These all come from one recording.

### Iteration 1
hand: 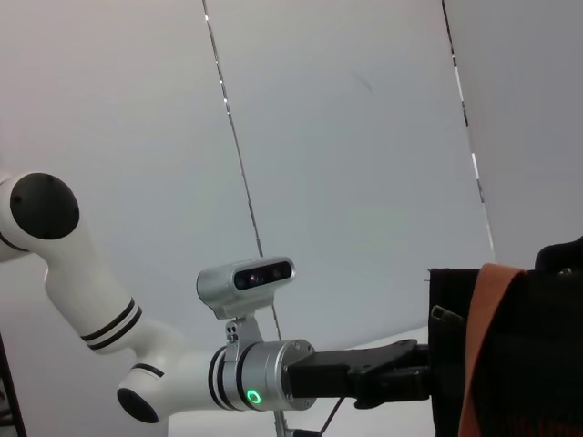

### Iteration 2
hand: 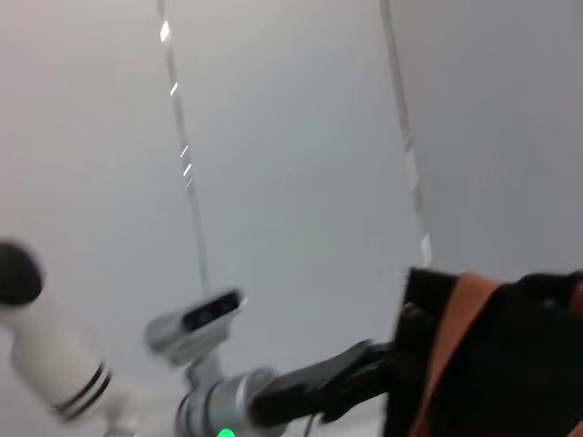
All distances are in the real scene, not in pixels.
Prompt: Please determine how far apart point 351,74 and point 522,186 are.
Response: Roughly 0.380 m.

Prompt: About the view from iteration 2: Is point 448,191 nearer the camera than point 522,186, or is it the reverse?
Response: Point 522,186.

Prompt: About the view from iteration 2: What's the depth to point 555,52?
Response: Roughly 0.714 m.

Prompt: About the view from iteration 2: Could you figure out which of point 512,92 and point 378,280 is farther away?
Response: Point 378,280.

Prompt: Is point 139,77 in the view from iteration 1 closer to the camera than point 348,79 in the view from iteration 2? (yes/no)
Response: Yes.

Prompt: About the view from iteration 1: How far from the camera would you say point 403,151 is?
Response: Roughly 0.949 m.

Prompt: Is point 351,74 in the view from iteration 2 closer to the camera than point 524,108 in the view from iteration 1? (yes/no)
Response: No.

